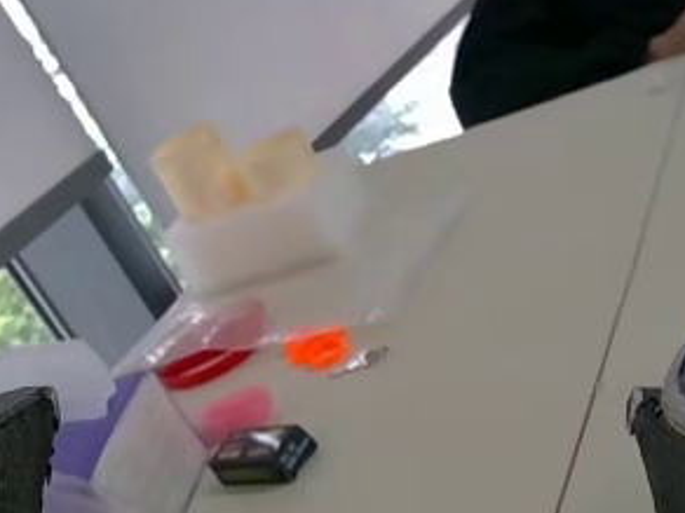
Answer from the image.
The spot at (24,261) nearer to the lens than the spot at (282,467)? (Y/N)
N
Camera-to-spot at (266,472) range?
~0.419 metres
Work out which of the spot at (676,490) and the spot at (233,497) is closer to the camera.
the spot at (676,490)
